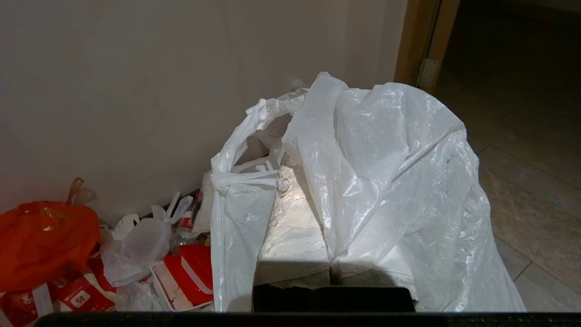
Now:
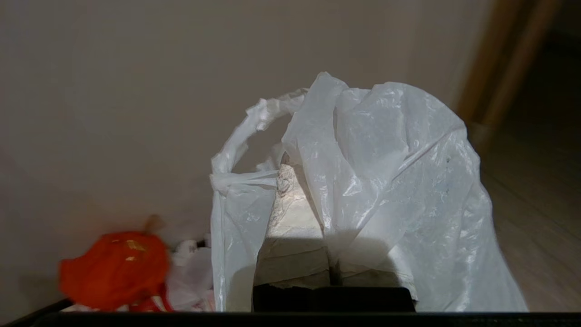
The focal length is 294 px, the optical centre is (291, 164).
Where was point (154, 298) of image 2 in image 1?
[87, 276]
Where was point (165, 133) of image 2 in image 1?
[75, 71]
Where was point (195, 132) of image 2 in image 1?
[115, 72]
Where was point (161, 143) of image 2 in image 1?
[72, 85]
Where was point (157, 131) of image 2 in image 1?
[63, 67]
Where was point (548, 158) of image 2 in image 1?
[492, 99]
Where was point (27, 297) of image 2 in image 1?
out of view
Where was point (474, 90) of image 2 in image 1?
[415, 14]
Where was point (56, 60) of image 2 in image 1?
out of view
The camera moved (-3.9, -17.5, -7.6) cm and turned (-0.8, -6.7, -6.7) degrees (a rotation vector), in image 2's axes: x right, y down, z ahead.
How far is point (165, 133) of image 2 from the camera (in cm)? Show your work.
Match in image 1: (75, 71)
Lens distortion: small
With the camera's turn undone = (75, 71) rotated by (0.8, 6.7, 6.7) degrees = (134, 52)
Disparity in y = 52 - 133 = -81 px
Pixels from centre = 52 - 164 = -112 px
Depth = (focal length * move down - pixels from centre * move ahead) / disparity = (294 * (-17.5) - (-112) * (-7.6)) / (-81) = (-5145 - 851.2) / (-81) = -5996.2 / (-81) = 74.0 cm
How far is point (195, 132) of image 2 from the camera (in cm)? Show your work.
Match in image 1: (115, 72)
Lens distortion: small
With the camera's turn undone = (115, 72) rotated by (0.8, 6.7, 6.7) degrees = (169, 56)
Disparity in y = 56 - 132 = -76 px
Pixels from centre = 56 - 164 = -108 px
Depth = (focal length * move down - pixels from centre * move ahead) / disparity = (294 * (-17.5) - (-108) * (-7.6)) / (-76) = (-5145 - 820.8) / (-76) = -5965.8 / (-76) = 78.5 cm
